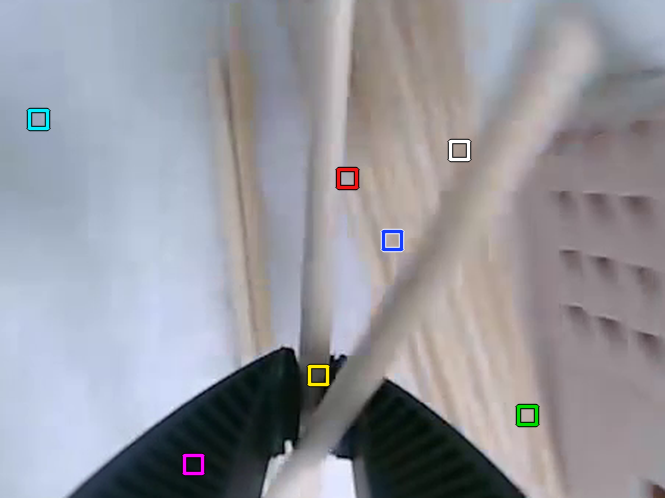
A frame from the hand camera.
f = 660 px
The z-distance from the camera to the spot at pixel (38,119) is 174mm.
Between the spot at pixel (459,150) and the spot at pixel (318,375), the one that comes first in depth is the spot at pixel (318,375).
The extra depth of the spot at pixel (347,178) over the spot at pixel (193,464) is 91mm.
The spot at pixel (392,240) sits 195mm from the camera.
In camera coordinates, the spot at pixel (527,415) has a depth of 210mm.
